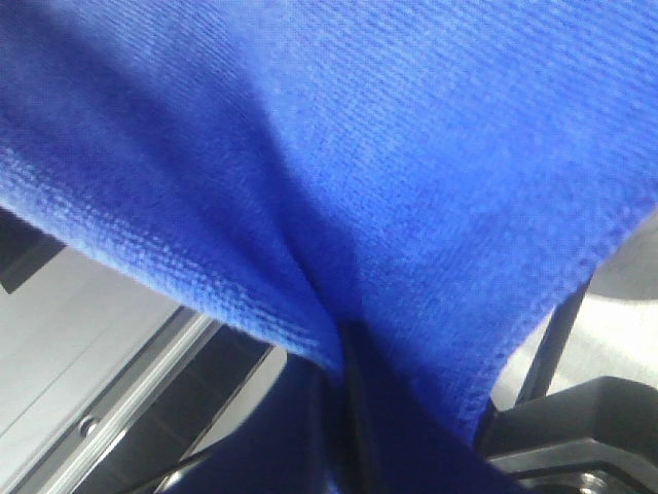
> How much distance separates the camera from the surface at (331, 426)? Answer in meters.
About 0.095 meters
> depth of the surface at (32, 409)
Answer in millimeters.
About 314 millimeters
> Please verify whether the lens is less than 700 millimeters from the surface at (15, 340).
Yes
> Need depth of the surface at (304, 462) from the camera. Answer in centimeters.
About 6.6 centimeters
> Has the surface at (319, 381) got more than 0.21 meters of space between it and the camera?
No
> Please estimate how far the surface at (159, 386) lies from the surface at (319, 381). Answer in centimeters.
About 28.9 centimeters
